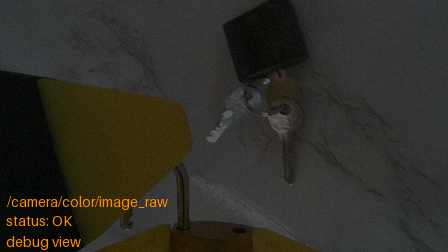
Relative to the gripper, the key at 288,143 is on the right.
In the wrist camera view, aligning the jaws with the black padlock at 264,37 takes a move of 2.2 centimetres to the right and 5.5 centimetres up.
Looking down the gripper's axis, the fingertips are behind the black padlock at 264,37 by 5.8 centimetres.
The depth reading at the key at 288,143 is 12.9 centimetres.
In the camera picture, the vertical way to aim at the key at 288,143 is up.
